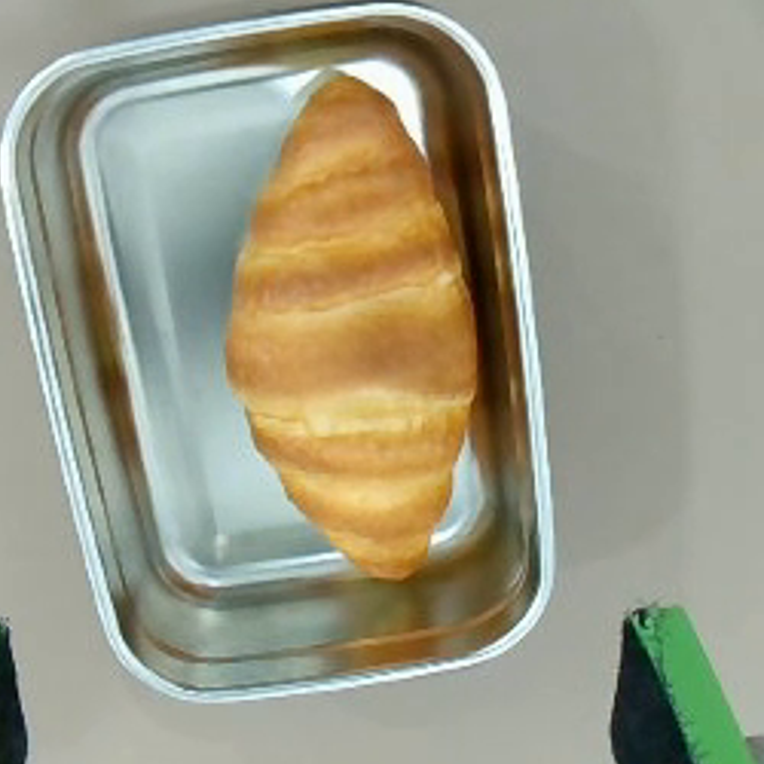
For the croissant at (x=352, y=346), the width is 6.5cm.
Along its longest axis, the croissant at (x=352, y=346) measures 13.8cm.
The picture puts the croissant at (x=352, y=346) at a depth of 28.8cm.
